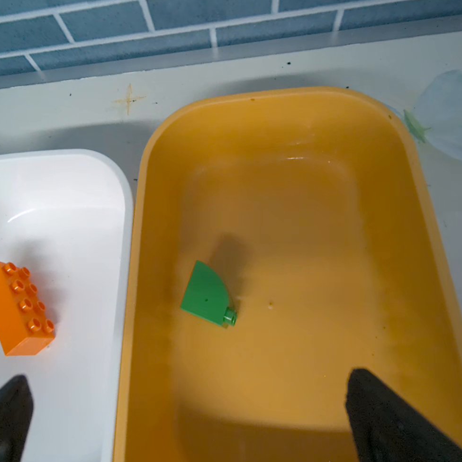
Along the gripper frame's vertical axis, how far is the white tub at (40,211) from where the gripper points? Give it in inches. For the arm to point straight at the white tub at (40,211), its up/down shift in gripper coordinates is 1.8 inches down.
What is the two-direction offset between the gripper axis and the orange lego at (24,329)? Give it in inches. It's 4.2 inches to the left and 3.2 inches down in the gripper's frame.
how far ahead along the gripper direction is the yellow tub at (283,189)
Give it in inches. Roughly 6.6 inches ahead of the tips.
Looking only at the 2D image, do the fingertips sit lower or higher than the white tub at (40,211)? The fingertips are lower in the 2D image.
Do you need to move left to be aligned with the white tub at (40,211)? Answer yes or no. yes
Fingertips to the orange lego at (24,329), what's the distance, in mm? I estimate 167 millimeters.
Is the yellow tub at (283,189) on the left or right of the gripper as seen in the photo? My answer: right.
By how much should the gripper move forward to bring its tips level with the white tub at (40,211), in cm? Close to 18.9 centimeters.
